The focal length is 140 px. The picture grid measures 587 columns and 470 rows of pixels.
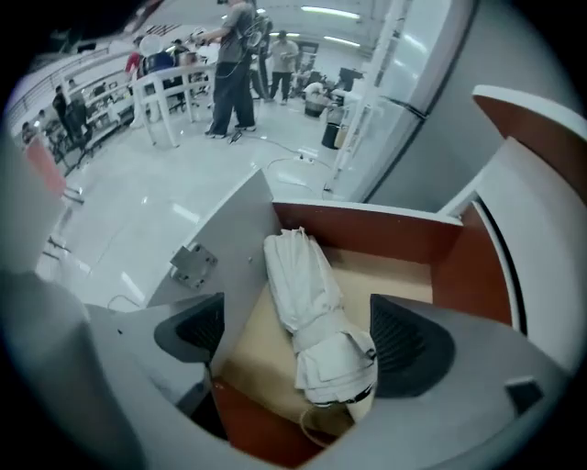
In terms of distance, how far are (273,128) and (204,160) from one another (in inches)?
43.36

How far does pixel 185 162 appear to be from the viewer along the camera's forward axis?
1024 millimetres

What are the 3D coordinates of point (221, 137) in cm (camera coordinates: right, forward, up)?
(-85.1, 133.5, 107.0)

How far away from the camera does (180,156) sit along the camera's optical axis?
3.485 feet

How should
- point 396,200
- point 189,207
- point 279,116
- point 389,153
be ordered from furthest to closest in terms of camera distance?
point 279,116
point 189,207
point 396,200
point 389,153

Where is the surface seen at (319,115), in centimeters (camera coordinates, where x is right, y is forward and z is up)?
(50.5, 231.5, 229.5)

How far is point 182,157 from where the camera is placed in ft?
3.48

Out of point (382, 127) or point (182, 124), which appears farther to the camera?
point (182, 124)

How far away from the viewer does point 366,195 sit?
15.55 inches

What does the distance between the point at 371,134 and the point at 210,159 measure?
1.29 m

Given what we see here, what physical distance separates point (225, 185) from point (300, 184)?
1.890 ft

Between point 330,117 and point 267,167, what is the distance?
2133mm

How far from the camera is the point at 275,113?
208.9cm

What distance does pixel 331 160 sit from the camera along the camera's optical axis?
1.36 meters

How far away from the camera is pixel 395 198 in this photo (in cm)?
36.2

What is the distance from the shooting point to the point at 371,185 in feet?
1.19

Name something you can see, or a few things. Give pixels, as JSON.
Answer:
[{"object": "open drawer", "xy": [367, 231]}, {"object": "folded white umbrella", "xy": [307, 298]}]

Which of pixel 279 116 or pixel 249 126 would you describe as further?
pixel 279 116
